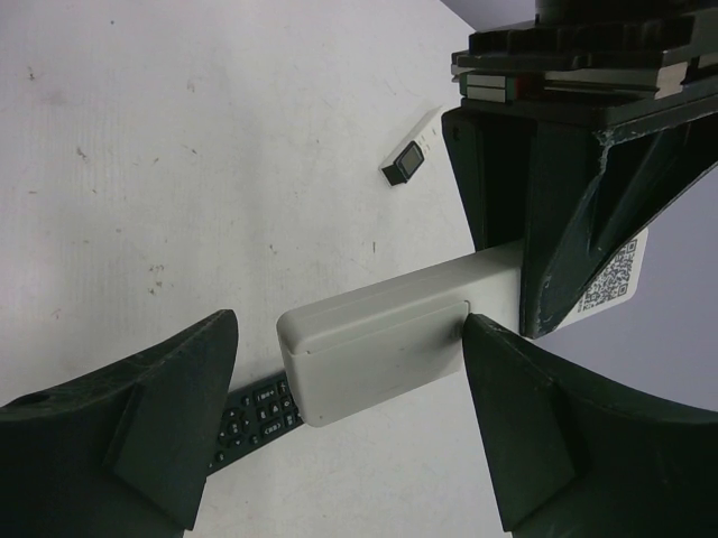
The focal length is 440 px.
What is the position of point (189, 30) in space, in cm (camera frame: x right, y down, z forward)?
(-13.5, -19.0, 35.2)

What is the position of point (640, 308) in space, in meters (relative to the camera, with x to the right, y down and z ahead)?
(0.402, 0.059, 0.621)

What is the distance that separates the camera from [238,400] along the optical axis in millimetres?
318

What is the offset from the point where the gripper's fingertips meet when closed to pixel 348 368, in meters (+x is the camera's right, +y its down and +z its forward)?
(0.000, 0.011, -0.017)

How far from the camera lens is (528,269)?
0.481 feet

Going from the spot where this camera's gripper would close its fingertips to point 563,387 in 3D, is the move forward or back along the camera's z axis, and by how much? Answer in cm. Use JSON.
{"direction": "back", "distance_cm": 6.6}

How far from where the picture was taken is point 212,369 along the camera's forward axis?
122 millimetres

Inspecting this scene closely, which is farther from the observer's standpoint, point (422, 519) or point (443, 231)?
point (443, 231)

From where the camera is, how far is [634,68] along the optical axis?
10.1 cm

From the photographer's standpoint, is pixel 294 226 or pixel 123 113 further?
pixel 294 226

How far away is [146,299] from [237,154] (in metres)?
0.14

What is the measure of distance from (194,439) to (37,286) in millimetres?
214

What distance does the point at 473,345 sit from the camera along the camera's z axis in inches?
5.23

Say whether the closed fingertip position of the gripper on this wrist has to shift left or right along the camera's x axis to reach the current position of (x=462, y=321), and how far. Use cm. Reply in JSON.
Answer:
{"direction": "right", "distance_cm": 3.8}

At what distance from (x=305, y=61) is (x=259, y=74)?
0.210ft

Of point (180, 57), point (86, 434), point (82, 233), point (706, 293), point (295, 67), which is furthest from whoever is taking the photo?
point (706, 293)

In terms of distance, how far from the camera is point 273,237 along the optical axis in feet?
1.26

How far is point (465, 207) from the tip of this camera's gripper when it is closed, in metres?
0.07

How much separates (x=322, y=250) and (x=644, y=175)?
0.31 m

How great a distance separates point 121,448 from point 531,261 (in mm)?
124

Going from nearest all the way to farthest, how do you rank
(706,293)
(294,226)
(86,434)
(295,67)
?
1. (86,434)
2. (294,226)
3. (295,67)
4. (706,293)

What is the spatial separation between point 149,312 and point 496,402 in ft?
0.85

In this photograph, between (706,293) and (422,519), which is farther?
(706,293)

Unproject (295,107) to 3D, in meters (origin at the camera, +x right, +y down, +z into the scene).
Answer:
(-0.058, -0.154, 0.422)

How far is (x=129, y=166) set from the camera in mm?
306

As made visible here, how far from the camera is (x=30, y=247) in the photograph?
260mm

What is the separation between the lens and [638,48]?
0.332ft
